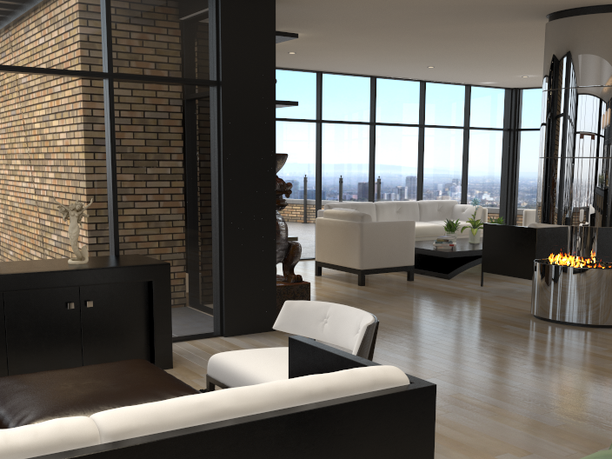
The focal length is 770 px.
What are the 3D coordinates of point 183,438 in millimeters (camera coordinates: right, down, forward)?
(-302, 517, 1875)

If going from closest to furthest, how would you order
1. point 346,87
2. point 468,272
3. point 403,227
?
point 403,227 → point 468,272 → point 346,87

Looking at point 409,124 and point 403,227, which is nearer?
point 403,227

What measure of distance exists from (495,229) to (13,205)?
5367 mm

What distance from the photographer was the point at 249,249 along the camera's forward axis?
20.8 ft

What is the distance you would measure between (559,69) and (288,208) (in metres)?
5.24

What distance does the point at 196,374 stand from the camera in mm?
5157

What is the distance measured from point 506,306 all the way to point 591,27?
276 centimetres

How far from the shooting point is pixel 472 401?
180 inches

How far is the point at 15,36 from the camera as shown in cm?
538

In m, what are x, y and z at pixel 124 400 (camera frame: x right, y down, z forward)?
(-0.73, 0.69, 3.07)

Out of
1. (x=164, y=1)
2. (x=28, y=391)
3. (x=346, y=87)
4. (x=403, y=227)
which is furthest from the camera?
(x=346, y=87)

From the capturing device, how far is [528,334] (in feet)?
21.0

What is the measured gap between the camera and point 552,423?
415 centimetres

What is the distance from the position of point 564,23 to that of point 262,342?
3.75 metres

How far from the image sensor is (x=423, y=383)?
2.32 m

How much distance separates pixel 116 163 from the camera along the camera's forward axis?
5.80m

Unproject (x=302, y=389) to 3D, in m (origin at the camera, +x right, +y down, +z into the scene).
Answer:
(-0.01, 0.45, 2.13)

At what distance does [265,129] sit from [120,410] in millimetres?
4602

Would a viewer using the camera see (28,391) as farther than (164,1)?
No

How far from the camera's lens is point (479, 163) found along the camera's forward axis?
1321cm

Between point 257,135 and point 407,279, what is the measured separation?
3.77 metres

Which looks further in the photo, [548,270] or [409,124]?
[409,124]
